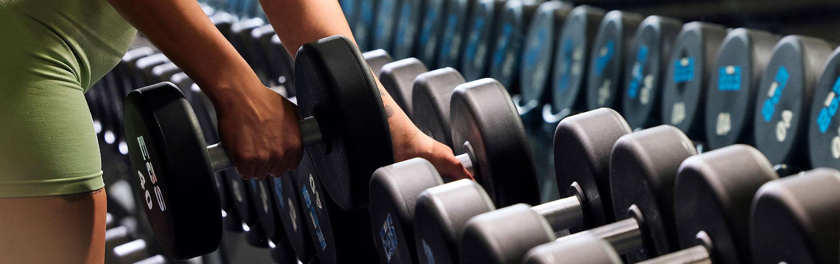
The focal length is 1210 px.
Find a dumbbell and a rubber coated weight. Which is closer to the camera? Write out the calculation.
Dumbbell: pixel (788, 99), depth ≈ 152.6 cm
Rubber coated weight: pixel (344, 116), depth ≈ 116.2 cm
Compare the depths: 116.2 < 152.6
Answer: rubber coated weight
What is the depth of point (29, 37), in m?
1.11
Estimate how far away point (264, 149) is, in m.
1.15
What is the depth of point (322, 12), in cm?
130.3
